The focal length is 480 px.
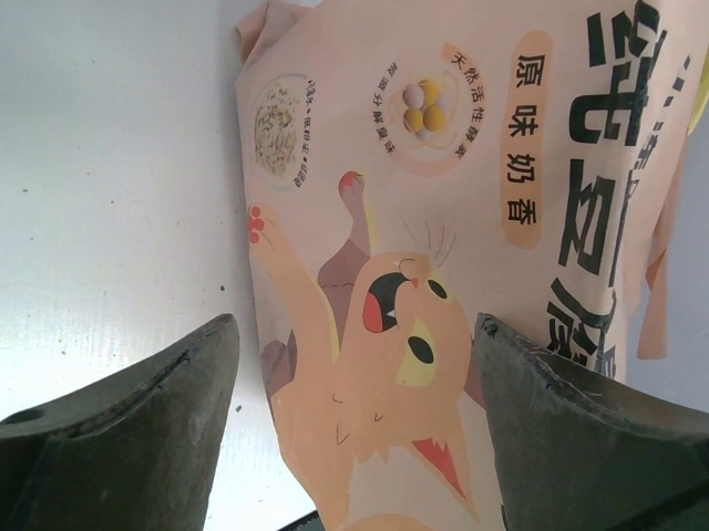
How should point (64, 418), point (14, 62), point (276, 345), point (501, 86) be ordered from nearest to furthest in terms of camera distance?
point (64, 418), point (501, 86), point (14, 62), point (276, 345)

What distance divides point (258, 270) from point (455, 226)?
124mm

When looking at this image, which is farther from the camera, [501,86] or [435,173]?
[435,173]

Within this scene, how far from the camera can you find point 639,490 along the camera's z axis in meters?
0.06

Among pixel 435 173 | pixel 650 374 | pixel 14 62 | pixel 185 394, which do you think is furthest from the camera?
pixel 650 374

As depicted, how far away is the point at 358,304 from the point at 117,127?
0.432ft

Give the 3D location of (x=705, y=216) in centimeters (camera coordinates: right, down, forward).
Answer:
(46.6, -6.5, 62.2)

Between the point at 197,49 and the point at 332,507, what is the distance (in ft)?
0.71

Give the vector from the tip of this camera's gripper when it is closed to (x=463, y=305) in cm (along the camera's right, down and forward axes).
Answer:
(3.3, -0.6, -0.3)

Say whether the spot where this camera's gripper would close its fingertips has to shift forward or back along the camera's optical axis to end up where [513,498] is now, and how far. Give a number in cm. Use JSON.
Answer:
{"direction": "back", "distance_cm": 3.8}

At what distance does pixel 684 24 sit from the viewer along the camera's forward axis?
10.1 centimetres

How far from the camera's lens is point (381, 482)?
18.2 cm

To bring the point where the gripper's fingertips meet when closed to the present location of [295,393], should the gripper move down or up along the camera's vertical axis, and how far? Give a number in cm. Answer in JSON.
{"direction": "down", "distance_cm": 4.0}

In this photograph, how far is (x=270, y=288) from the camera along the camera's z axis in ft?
0.74

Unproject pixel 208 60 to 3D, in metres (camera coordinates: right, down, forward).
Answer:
(-0.070, -0.099, 0.229)

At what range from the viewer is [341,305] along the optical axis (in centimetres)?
18.7

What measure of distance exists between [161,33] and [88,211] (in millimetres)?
85

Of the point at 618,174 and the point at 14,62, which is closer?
the point at 618,174

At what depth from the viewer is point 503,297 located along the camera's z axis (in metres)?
0.13

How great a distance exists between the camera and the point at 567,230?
0.12m

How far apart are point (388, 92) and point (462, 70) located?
0.03 m

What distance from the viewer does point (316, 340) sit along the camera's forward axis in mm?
203

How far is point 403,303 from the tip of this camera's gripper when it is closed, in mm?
23

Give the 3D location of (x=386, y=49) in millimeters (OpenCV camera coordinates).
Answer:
(10, -69, 151)

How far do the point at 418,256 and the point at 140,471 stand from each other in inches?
3.96

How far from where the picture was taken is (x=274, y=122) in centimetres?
20.2

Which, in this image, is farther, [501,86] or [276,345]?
[276,345]
